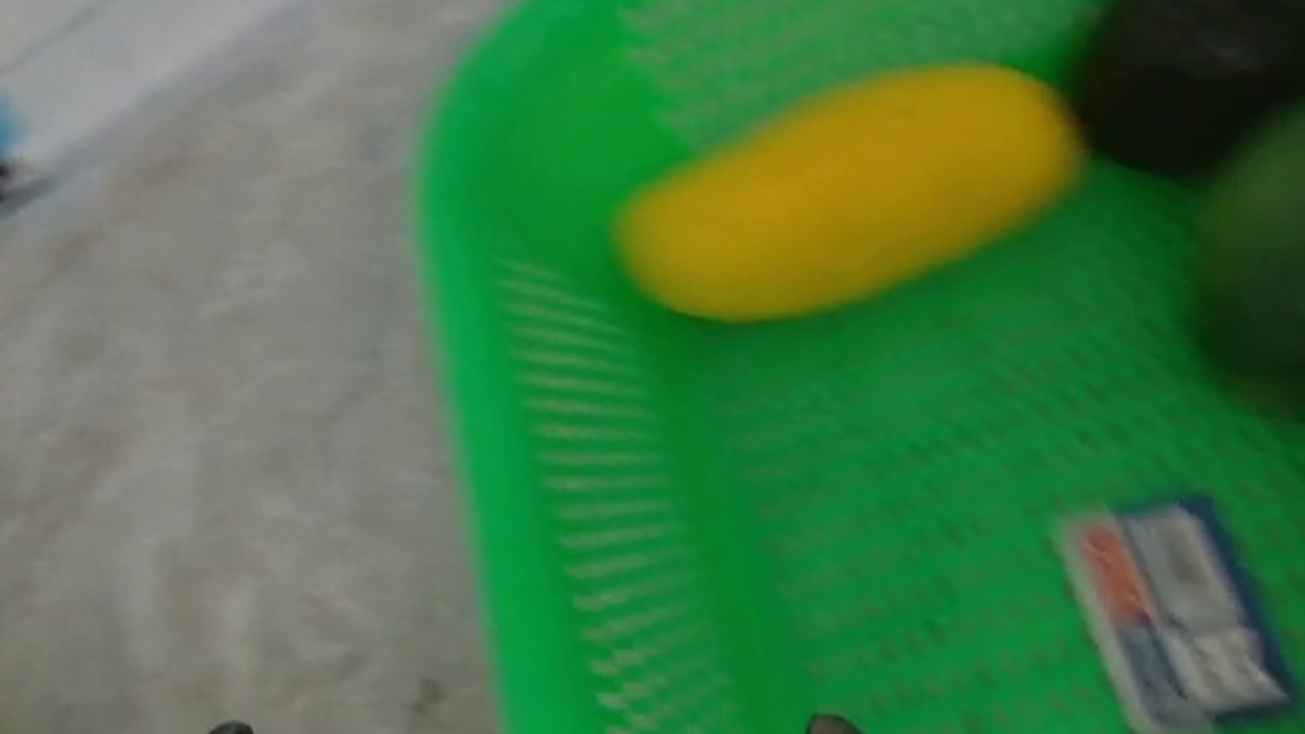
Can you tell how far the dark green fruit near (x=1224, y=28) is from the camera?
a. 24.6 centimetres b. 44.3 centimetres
a. 24.6 centimetres
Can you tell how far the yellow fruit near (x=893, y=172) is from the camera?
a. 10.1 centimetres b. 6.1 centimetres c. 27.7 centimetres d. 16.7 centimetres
c. 27.7 centimetres
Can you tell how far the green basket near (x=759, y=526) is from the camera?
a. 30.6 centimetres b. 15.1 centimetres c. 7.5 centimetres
a. 30.6 centimetres
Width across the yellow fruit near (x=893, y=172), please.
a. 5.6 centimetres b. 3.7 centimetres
a. 5.6 centimetres
